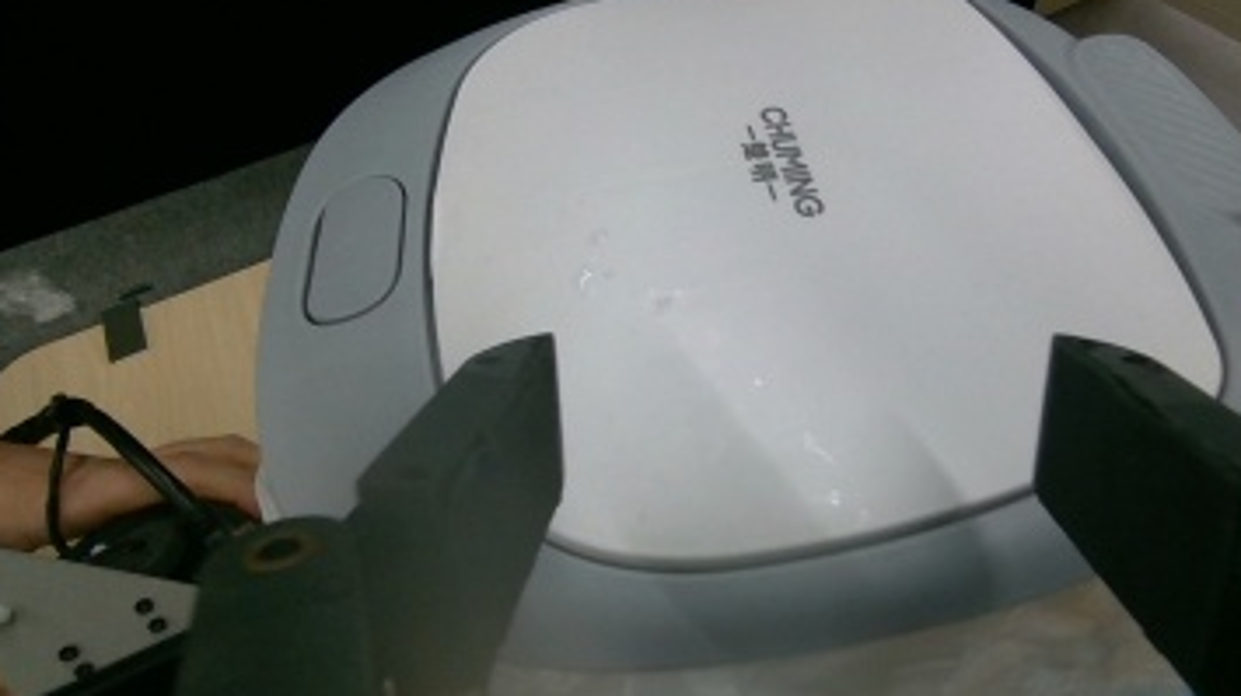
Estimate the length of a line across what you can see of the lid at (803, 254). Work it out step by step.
Physical size ≈ 14.6 cm
Endpoints: (439, 336), (1121, 184)
Size in pixels = √((1121 - 439)² + (336 - 184)²) = 699 px
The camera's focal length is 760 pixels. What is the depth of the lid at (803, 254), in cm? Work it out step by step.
Distance from the camera = focal length × physical size / size in pixels = 760 × 14.6 / 699 = 15.9 cm
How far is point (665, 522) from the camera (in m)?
0.120
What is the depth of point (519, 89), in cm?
18.8
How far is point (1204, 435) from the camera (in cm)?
7.3
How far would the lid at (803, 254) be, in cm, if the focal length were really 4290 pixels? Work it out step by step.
Distance from the camera = focal length × physical size / size in pixels = 4290 × 14.6 / 699 = 89.6 cm
